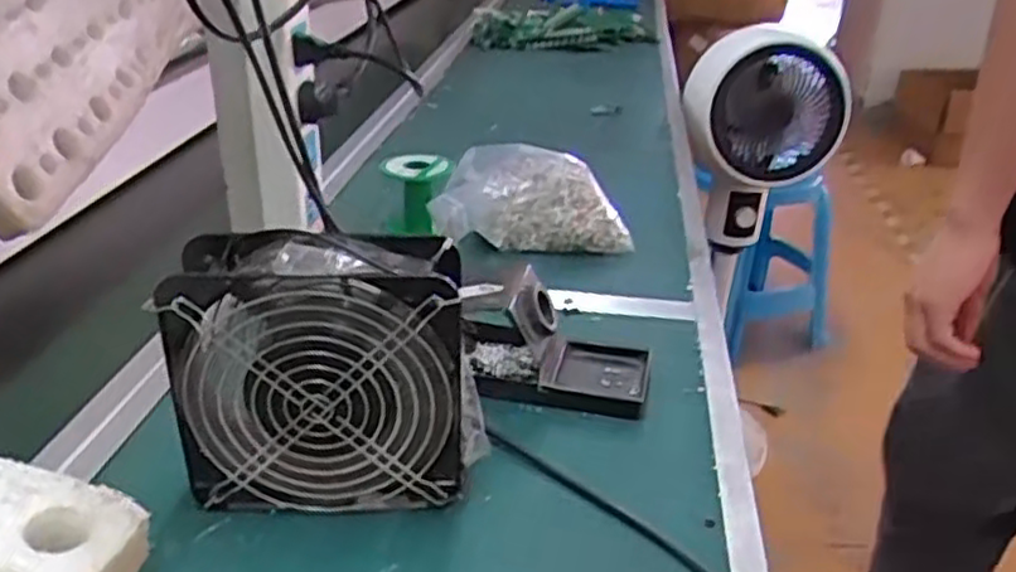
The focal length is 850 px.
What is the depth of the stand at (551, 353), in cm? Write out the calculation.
Edges: (471, 353), (648, 353)
Physical size ≈ 12.4 cm
Apparent size = 648 − 471 = 177 px
Distance = focal length × physical size / apparent size = 850 × 12.4 / 177 = 59.5 cm
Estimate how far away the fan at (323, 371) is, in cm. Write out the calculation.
Edges: (144, 306), (460, 306)
Physical size ≈ 17.4 cm
Apparent size = 460 − 144 = 316 px
Distance = focal length × physical size / apparent size = 850 × 17.4 / 316 = 46.8 cm
